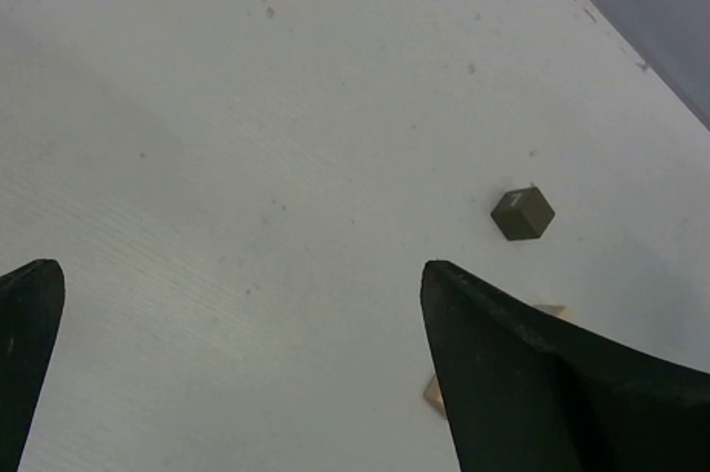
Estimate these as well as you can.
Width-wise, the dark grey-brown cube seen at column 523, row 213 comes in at 38 mm.
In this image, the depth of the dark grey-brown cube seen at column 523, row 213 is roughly 445 mm.
